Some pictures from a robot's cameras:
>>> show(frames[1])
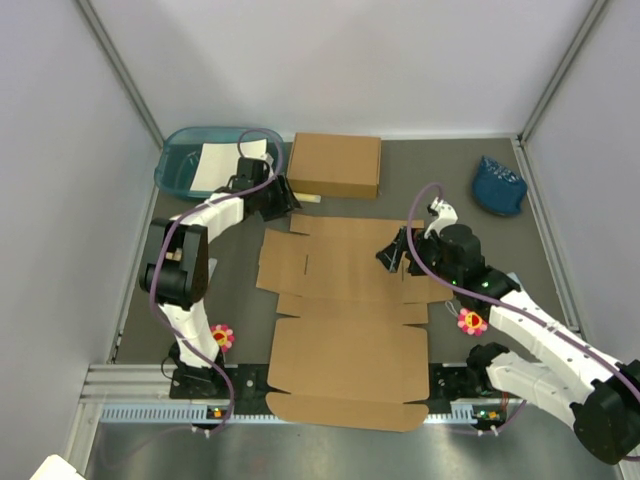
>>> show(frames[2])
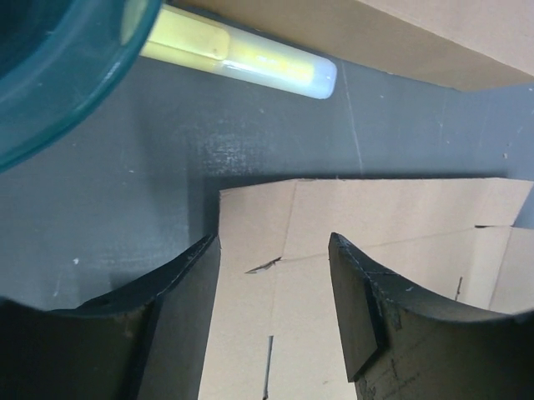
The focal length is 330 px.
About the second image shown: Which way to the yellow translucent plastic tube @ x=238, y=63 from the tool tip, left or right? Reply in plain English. Looks like left.
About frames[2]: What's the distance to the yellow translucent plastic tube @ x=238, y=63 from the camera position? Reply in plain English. 16.3 cm.
